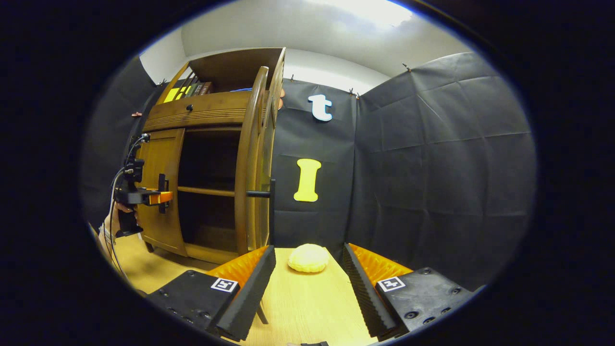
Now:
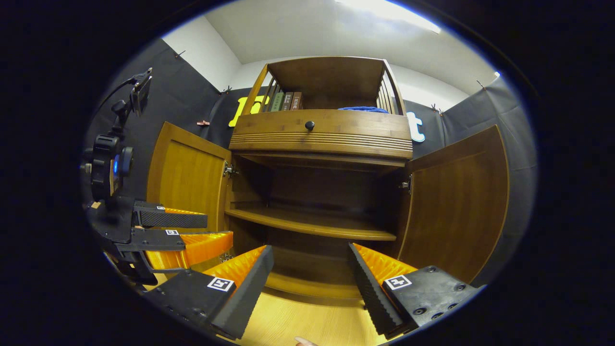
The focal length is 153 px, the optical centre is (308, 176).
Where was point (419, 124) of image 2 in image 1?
[328, 105]
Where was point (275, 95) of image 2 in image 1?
[190, 86]
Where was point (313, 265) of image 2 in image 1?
[217, 237]
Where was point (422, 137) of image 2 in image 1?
[328, 117]
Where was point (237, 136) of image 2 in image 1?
[148, 121]
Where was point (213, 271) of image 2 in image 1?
on the gripper
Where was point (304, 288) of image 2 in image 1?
[202, 253]
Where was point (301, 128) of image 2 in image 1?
[185, 110]
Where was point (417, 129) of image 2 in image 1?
[325, 109]
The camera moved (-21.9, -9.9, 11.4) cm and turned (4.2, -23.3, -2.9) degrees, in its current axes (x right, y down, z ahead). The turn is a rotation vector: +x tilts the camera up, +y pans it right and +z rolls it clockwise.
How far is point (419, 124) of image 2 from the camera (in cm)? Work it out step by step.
Match in image 1: (328, 105)
Lens distortion: too large to triangulate
Depth ≈ 88.2 cm
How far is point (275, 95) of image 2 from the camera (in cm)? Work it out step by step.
Match in image 1: (190, 86)
Lens distortion: too large to triangulate
Depth ≈ 73.7 cm
